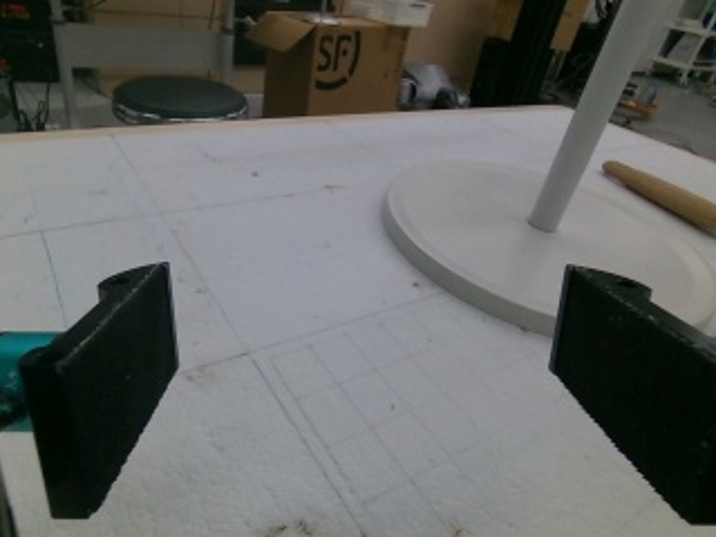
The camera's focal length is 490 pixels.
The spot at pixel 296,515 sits 0.155 m from the camera.
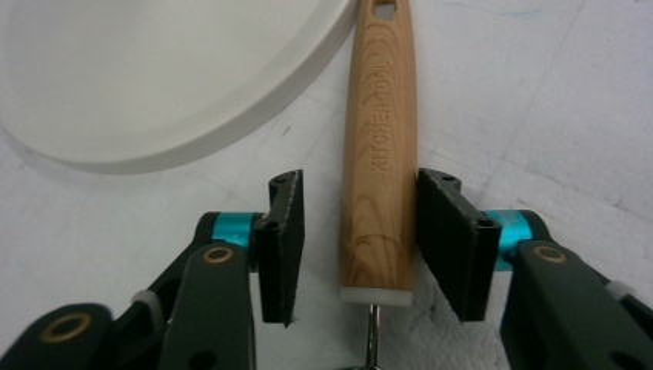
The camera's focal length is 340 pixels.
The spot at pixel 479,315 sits 0.071 m from the camera.
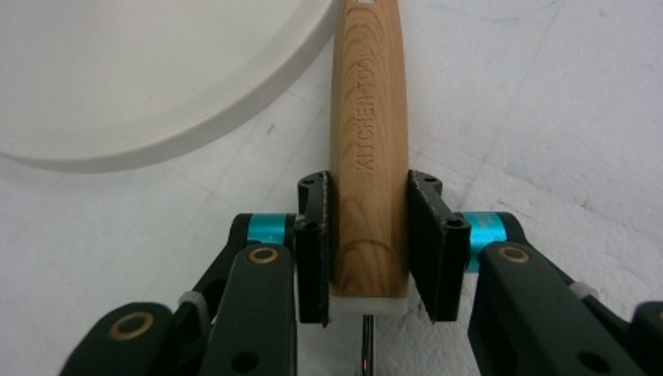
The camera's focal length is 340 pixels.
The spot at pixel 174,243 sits 0.119 m from the camera.
